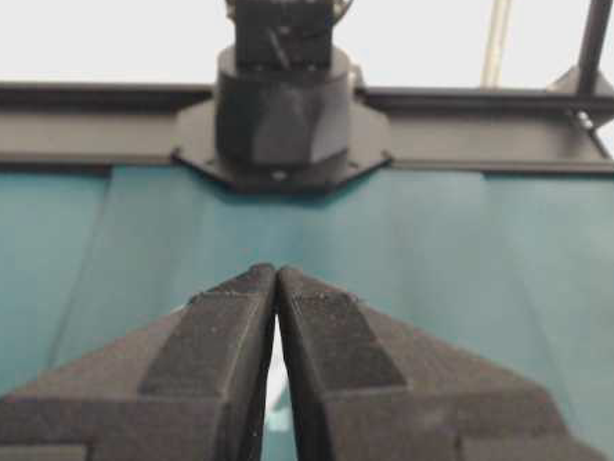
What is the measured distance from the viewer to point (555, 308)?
1.966ft

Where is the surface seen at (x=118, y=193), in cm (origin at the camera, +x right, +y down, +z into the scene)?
(-15.3, -3.0, 71.1)

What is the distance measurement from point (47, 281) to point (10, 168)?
18.0cm

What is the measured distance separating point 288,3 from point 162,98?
0.235m

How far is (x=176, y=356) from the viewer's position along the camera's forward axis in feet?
0.356

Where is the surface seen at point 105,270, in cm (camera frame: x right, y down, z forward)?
(-14.1, 2.8, 61.3)

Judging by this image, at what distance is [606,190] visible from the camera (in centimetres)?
75.2

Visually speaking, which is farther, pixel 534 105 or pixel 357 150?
pixel 534 105

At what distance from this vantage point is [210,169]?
2.406ft

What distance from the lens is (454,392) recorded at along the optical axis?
0.093 m

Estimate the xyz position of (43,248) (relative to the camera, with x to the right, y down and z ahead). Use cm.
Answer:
(-19.5, 1.3, 64.6)

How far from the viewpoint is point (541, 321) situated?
1.918ft

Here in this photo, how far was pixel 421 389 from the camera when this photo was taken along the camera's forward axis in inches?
3.80

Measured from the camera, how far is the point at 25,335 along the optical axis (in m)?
0.555

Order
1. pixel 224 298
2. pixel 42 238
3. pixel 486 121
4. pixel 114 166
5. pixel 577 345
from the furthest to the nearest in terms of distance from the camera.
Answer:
1. pixel 486 121
2. pixel 114 166
3. pixel 42 238
4. pixel 577 345
5. pixel 224 298

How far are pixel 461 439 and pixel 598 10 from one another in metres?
0.905

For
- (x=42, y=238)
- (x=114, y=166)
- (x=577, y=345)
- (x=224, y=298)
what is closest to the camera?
(x=224, y=298)

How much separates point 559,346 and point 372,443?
1.643ft

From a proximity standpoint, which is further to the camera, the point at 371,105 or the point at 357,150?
the point at 371,105

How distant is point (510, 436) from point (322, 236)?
1.898ft

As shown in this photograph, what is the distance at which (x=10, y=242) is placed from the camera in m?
0.651

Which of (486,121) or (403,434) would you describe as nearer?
(403,434)
